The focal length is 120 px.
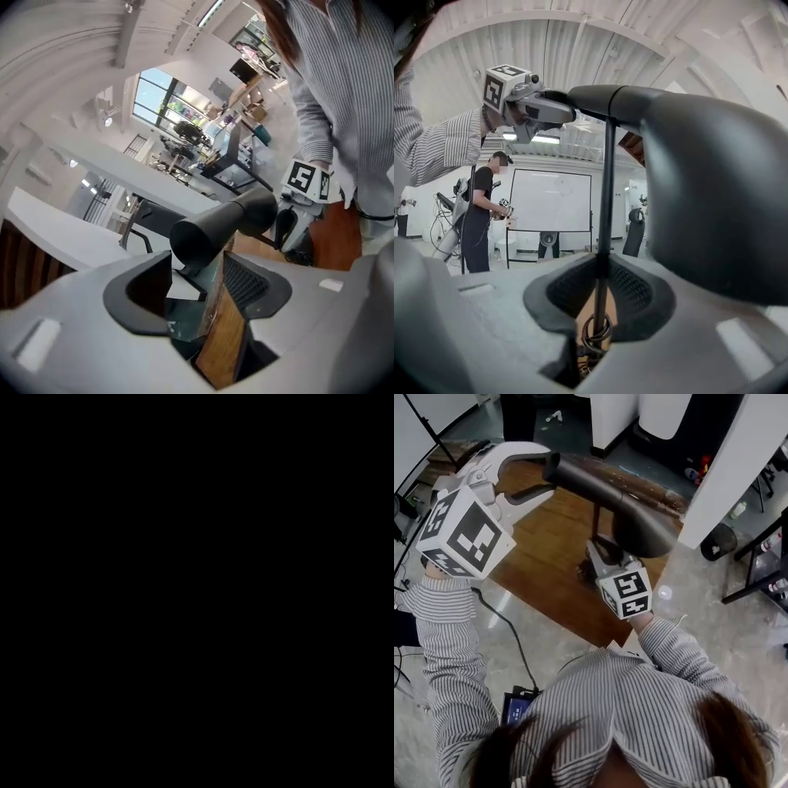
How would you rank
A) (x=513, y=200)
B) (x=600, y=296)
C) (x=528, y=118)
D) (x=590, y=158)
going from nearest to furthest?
(x=600, y=296), (x=528, y=118), (x=513, y=200), (x=590, y=158)

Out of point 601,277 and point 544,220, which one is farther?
point 544,220

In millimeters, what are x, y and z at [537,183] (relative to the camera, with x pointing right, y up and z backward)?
(-813, 202, -1696)

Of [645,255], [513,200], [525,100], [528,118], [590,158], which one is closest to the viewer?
[525,100]

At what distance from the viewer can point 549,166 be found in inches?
134.69

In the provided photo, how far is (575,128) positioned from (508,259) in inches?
102.77

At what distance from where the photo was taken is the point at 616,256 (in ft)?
0.324

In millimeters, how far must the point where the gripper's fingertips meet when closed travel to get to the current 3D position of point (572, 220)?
1681

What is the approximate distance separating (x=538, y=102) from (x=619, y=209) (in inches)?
151.20

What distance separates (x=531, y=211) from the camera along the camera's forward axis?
159.3cm

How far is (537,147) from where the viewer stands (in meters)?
3.120

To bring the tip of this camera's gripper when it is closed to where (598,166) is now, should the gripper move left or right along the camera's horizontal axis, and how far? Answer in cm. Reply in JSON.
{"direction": "right", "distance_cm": 21.3}

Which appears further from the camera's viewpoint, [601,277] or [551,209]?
[551,209]

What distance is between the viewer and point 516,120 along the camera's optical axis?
0.178 metres

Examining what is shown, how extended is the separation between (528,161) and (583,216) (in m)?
2.481

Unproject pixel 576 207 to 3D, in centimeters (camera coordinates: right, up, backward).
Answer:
(-22.1, -17.2, -178.7)

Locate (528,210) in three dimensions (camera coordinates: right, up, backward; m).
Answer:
(-0.893, -0.193, -1.586)

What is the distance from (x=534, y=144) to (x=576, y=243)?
3105mm

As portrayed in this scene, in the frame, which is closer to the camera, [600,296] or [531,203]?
[600,296]

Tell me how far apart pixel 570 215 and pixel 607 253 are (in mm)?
1687

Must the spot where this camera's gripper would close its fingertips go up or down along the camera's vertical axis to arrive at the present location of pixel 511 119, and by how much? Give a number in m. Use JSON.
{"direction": "up", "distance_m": 0.194}

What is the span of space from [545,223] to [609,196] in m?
1.694

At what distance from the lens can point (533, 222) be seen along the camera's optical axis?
1566mm

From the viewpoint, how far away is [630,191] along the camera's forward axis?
3.779 meters

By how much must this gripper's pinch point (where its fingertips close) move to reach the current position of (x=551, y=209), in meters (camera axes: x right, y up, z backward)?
(-0.589, -0.123, -1.574)

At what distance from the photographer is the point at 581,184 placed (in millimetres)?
1870

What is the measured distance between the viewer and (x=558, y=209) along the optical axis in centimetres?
171.1
